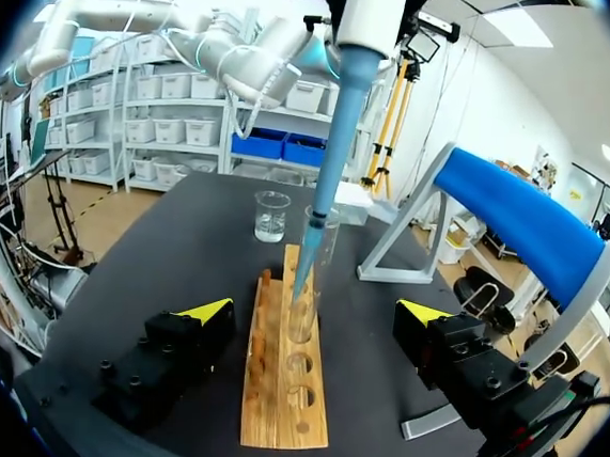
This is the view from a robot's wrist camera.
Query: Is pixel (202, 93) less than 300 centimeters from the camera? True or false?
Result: True
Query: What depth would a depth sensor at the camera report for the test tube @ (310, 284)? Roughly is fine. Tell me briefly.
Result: About 14 centimeters from the camera.
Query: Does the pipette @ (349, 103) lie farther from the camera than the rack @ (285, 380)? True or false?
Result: False
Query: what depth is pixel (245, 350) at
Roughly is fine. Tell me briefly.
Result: Around 24 centimeters.
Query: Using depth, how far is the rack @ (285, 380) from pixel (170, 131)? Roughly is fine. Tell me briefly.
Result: Around 212 centimeters, point to point.
